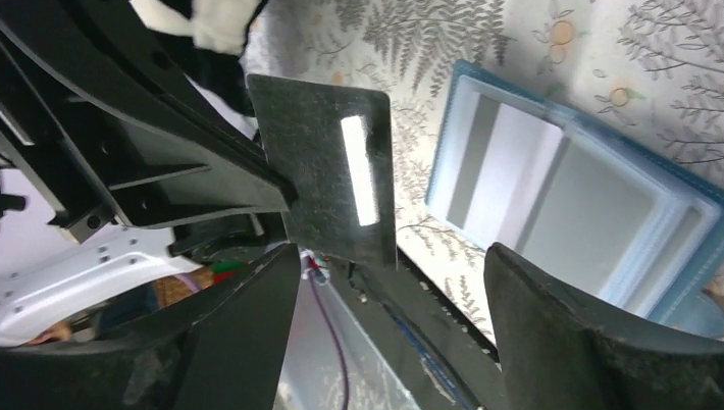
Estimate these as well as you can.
Prompt: which of the spot at pixel (203,110) and the spot at pixel (460,22) does the camera see from farther away
Response: The spot at pixel (460,22)

Prompt: Which one's nearer, the spot at pixel (230,246) or the spot at pixel (56,129)?
Response: The spot at pixel (56,129)

Prompt: hey which is further back, the spot at pixel (584,174) or the spot at pixel (240,308)
Response: The spot at pixel (584,174)

Prompt: Range to the spot at pixel (516,308)? [inches] A rough figure will do.
Response: 4 inches

